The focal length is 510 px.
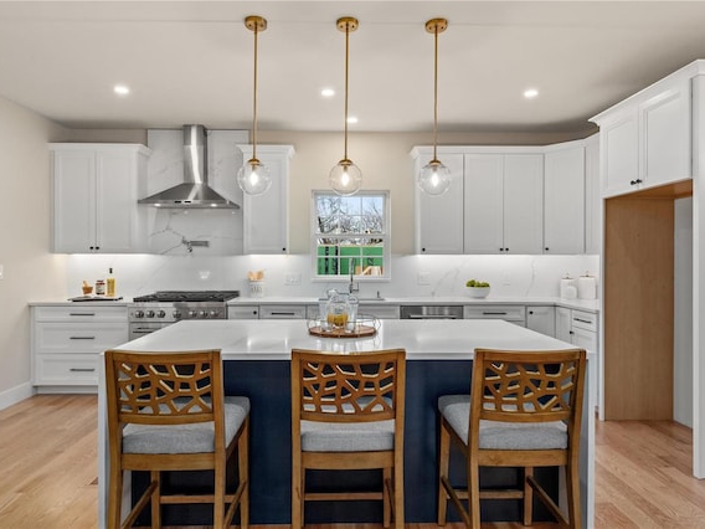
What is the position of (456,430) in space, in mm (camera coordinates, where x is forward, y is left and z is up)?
(2198, -447, -717)

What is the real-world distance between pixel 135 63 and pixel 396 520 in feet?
11.2

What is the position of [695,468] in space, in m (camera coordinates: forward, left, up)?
(3.11, -2.08, -1.24)

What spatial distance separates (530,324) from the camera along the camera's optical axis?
16.3 ft

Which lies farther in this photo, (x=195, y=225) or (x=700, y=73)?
(x=195, y=225)

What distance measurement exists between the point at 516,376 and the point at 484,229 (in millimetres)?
3424

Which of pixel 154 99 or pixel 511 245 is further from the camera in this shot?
pixel 511 245

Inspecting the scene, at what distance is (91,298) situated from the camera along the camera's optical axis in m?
4.99

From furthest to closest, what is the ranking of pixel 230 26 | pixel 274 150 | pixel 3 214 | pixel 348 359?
pixel 274 150 → pixel 3 214 → pixel 230 26 → pixel 348 359

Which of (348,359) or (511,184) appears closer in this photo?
(348,359)

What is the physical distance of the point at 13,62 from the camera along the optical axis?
361cm

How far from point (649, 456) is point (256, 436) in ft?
8.78

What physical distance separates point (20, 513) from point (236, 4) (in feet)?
9.70

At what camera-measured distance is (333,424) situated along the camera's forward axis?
2122 mm

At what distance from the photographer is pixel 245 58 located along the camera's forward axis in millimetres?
3548

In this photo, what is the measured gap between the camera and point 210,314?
4.80m

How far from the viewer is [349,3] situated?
2.82m

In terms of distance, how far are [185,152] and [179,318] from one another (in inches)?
69.5

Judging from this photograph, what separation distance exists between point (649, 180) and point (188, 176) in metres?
4.18

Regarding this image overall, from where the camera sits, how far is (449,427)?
7.54 ft

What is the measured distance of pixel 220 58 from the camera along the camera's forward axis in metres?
3.54

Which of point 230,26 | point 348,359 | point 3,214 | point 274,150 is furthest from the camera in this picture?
point 274,150

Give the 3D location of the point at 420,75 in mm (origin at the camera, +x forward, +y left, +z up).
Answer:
(3866, -514, 1441)
